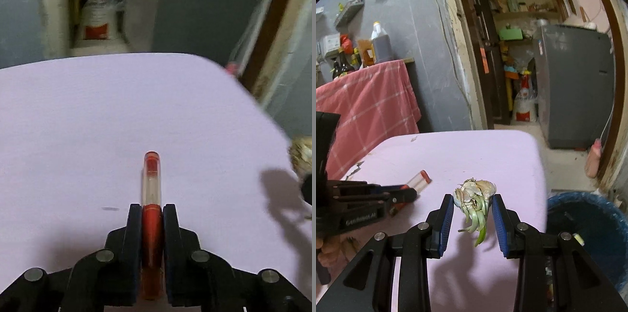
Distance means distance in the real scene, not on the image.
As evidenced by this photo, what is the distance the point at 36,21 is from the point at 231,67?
2.371ft

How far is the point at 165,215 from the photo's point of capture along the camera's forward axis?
10.0 cm

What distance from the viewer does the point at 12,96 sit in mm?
180

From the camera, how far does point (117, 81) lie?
21.2 centimetres

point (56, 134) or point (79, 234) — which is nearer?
point (79, 234)

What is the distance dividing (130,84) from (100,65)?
0.048 metres

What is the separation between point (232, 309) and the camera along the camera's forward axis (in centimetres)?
5.0

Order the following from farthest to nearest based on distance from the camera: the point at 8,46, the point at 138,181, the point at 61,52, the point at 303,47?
the point at 303,47 → the point at 61,52 → the point at 8,46 → the point at 138,181

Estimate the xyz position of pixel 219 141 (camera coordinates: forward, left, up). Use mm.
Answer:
(178, -50, 12)

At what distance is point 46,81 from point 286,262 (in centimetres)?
25.1

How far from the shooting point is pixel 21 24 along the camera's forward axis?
1.255 feet

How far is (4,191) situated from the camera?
0.125m

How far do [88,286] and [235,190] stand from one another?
118 millimetres

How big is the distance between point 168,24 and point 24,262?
3.158 ft

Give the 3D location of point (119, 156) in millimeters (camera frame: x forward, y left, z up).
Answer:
(156, 25, 0)

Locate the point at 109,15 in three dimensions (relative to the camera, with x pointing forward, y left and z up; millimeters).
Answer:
(1178, 274, 841)

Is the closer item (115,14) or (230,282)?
(230,282)

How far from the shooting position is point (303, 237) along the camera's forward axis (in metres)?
0.131

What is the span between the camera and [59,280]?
0.063m

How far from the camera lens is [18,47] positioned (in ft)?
1.386

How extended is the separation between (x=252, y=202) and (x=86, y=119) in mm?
137

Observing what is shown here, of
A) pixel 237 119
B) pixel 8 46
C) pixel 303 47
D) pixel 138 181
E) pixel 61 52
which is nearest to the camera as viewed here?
pixel 138 181

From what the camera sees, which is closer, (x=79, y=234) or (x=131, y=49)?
(x=79, y=234)
